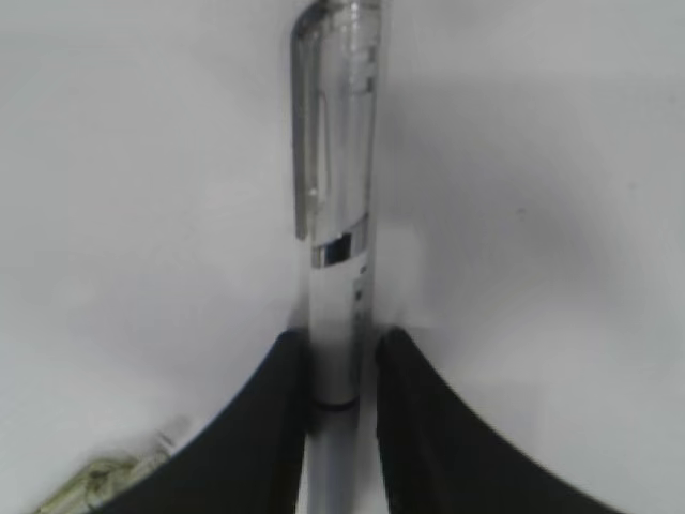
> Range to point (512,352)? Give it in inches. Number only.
4.5
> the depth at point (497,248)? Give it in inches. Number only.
4.2
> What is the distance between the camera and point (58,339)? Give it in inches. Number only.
4.7
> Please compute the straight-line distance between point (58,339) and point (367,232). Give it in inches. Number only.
2.9
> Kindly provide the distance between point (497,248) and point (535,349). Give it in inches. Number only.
1.0
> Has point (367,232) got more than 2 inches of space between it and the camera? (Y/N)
Y
